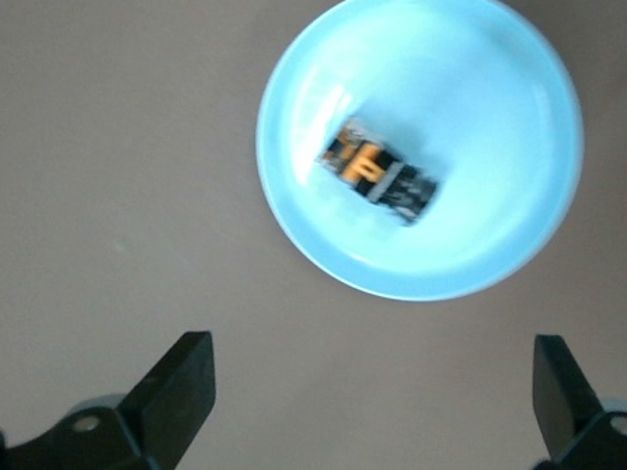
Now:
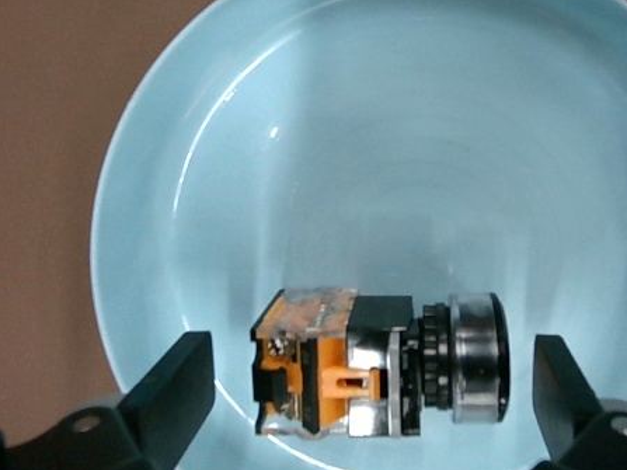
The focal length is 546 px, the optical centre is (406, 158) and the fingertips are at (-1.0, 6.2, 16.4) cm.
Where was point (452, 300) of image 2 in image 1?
[419, 171]
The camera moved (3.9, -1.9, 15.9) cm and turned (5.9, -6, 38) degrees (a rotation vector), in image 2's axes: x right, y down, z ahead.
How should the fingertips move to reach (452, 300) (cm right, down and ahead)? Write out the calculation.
Same point in image 1: (419, 171)
Lens distortion: small
With the camera's turn undone = (419, 171) rotated by (-5.9, 6, -38) degrees = (496, 194)
Disparity in y = 194 - 300 = -106 px
Pixels from centre = 194 - 158 = 36 px
Depth = (focal length · move down - pixels from centre · move ahead) / disparity = (546 · (-1.9) - 36 · 15.9) / (-106) = (-1037.4 - 572.4) / (-106) = -1609.8 / (-106) = 15.2 cm
Right of the camera = (x - centre x) · depth / focal length = (452 - 406) · 15.2 / 546 = 1.3 cm
Down from the camera = (y - centre y) · depth / focal length = (300 - 158) · 15.2 / 546 = 4.0 cm
Offset = (right, down, depth) - fingertips = (1.3, 4.0, 15.2) - (-1.0, 6.2, 16.4) = (2.3, -2.2, -1.2) cm
Would the fingertips close on that exact spot? no
